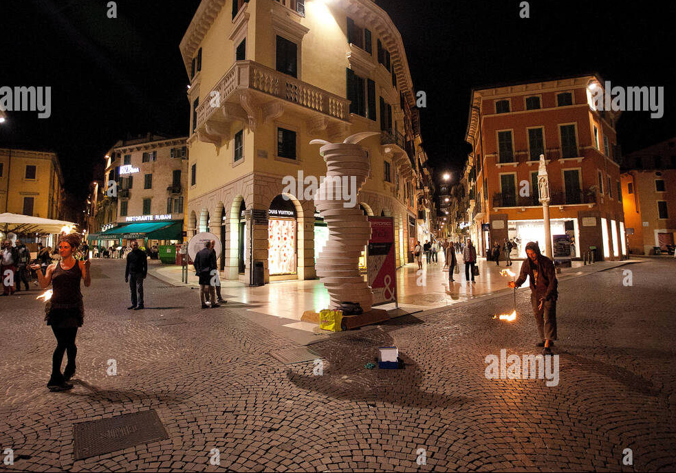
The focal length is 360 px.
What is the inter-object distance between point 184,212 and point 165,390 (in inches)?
1370

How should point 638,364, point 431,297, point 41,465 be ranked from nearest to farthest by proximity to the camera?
point 41,465 < point 638,364 < point 431,297

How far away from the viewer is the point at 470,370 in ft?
16.3

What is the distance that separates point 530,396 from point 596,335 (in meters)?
3.76

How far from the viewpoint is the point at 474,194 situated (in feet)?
131

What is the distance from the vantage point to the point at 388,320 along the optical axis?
27.2 ft

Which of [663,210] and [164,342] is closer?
[164,342]

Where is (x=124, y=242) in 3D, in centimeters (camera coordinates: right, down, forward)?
(-2589, 64, 4269)

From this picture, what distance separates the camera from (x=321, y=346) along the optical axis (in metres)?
6.11

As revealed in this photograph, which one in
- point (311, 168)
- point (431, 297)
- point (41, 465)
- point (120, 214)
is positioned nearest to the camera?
point (41, 465)

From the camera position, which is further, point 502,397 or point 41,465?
point 502,397

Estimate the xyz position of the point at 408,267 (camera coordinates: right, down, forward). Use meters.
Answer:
(4.52, 1.99, 24.16)

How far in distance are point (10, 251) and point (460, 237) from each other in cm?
5912

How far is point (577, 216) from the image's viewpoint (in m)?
28.7

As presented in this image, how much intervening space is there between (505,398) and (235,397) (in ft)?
9.54

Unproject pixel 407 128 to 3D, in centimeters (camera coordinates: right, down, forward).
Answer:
(539, -852, 2852)

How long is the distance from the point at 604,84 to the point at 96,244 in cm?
6192

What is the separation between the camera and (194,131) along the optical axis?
819 inches

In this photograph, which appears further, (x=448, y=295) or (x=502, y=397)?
(x=448, y=295)

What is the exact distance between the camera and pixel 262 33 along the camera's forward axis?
14.6 metres

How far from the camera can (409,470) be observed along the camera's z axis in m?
2.74

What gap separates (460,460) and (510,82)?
33.6 m

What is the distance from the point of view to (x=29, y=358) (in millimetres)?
5173
